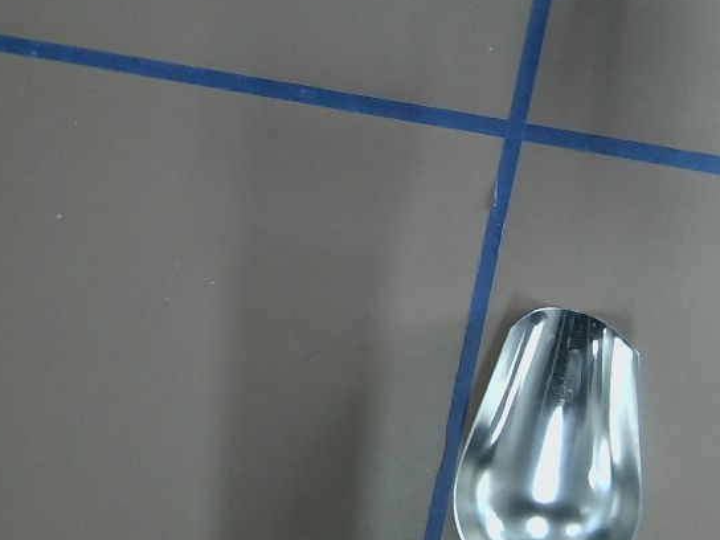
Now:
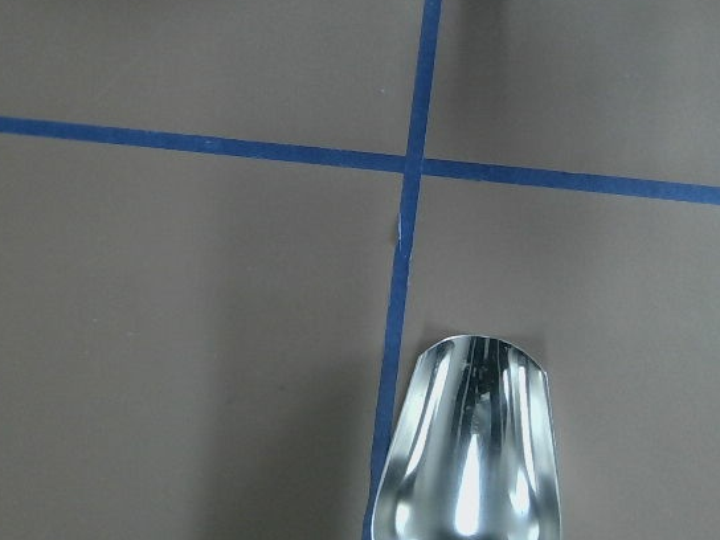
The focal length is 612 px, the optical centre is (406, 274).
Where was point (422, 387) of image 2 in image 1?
[511, 357]
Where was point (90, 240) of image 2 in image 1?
[176, 184]
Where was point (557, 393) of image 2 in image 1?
[643, 373]
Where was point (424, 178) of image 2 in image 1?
[525, 144]
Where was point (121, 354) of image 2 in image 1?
[203, 302]
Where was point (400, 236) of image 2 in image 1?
[495, 202]
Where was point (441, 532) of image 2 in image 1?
[518, 499]
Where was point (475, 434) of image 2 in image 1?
[559, 406]
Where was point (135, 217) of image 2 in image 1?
[223, 164]
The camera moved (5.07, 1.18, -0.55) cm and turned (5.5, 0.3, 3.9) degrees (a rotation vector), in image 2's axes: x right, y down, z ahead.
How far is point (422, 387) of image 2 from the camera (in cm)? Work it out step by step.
Same point in image 1: (511, 357)
Lens distortion: small
Corrected for the turn = (511, 357) rotated by (-5.5, -0.3, -3.9) degrees = (517, 410)
Shift in x = 517 - 422 = 95 px
Pixels from centre = 517 - 406 = 111 px
Depth = (focal length * move right - pixels from centre * move ahead) / shift = (612 * 5.07 - 111 * (-0.55)) / 95 = (3102.84 - (-61.05)) / 95 = 3163.89 / 95 = 33.3 cm
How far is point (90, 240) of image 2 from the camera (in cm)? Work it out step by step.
Same point in image 1: (176, 184)
Lens distortion: small
Corrected for the turn = (176, 184) rotated by (-5.5, -0.3, -3.9) degrees = (171, 259)
Shift in x = 171 - 90 = 81 px
Pixels from centre = 171 - 406 = -235 px
Depth = (focal length * move right - pixels from centre * move ahead) / shift = (612 * 5.07 - (-235) * (-0.55)) / 81 = (3102.84 - 129.25) / 81 = 2973.59 / 81 = 36.7 cm
